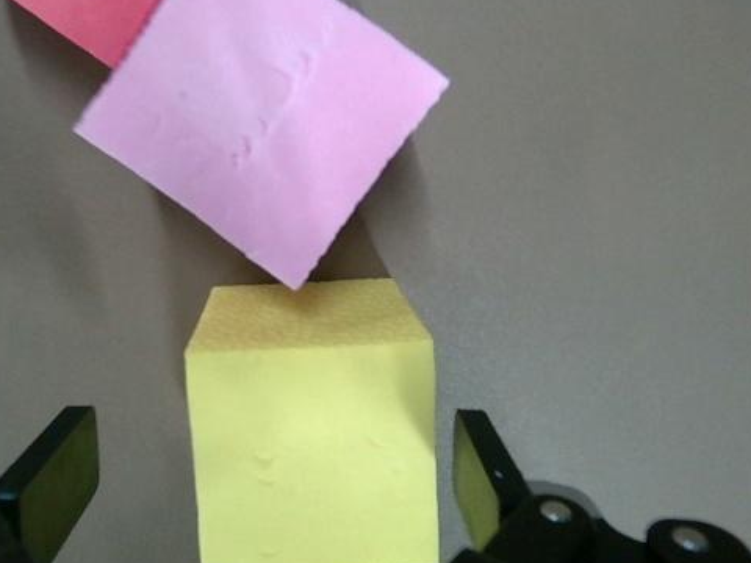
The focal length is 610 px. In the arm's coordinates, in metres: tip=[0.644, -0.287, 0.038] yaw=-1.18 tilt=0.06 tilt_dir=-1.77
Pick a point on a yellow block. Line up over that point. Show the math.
Yellow block: at (310, 380)
Going straight down, the gripper lands at: (275, 443)
Gap right in the image ≈ 0.009 m
Gap up in the image ≈ 0.024 m
Image right, in the arm's axes = (cos(yaw), sin(yaw)) = (cos(-1.18), sin(-1.18)) = (0.381, -0.925)
Image up, in the arm's axes = (-sin(yaw), cos(yaw)) = (0.925, 0.381)
Move = gap right * image right + gap up * image up = 0.009 * (0.381, -0.925) + 0.024 * (0.925, 0.381) = (0.026, 0.001) m
Target = tip + move = (0.644, -0.287) + (0.026, 0.001) = (0.670, -0.286) m
Distance to move = sqrt(0.026^2 + 0.001^2) = 0.026 m
Lined up already (within 0.02 m)? 0.026 >= 0.02, so no
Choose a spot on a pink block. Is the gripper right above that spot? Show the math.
Pink block: at (262, 102)
Going straight down, the gripper lands at: (275, 443)
Gap right in the image ≈ -0.001 m
Gap up in the image ≈ 0.090 m
Image right, in the arm's axes = (cos(yaw), sin(yaw)) = (cos(-1.18), sin(-1.18)) = (0.381, -0.925)
Image up, in the arm's axes = (-sin(yaw), cos(yaw)) = (0.925, 0.381)
Move = gap right * image right + gap up * image up = -0.001 * (0.381, -0.925) + 0.090 * (0.925, 0.381) = (0.083, 0.035) m
Target = tip + move = (0.644, -0.287) + (0.083, 0.035) = (0.727, -0.252) m
Distance to move = sqrt(0.083^2 + 0.035^2) = 0.090 m
Lined up (within 0.02 m)? 0.090 >= 0.02, so no
